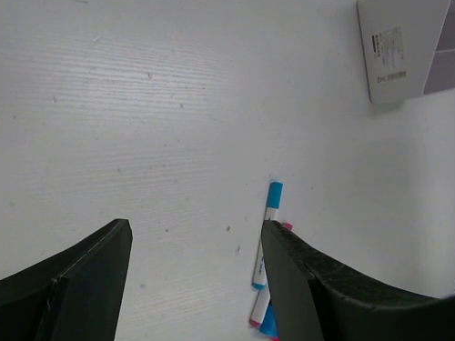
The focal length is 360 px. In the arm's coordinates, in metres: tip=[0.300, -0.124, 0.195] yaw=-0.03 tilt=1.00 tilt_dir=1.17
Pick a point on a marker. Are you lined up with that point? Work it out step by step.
Marker: pixel (274, 197)
Spot straight below the gripper: (99, 210)
Offset right in the picture ≈ 0.193 m
Offset up in the picture ≈ 0.009 m
Picture right, in the arm's axes = (cos(yaw), sin(yaw)) = (cos(-0.03), sin(-0.03)) = (1.000, -0.030)
Picture up, in the arm's axes = (-sin(yaw), cos(yaw)) = (0.030, 1.000)
Move = offset right × picture right + offset up × picture up = 0.193 × (1.000, -0.030) + 0.009 × (0.030, 1.000) = (0.193, 0.003) m
Target = tip + move = (0.300, -0.124) + (0.193, 0.003) = (0.493, -0.121) m
Distance to move = √(0.193² + 0.003²) = 0.193 m
Lined up (within 0.02 m)? 0.193 ≥ 0.02, so no
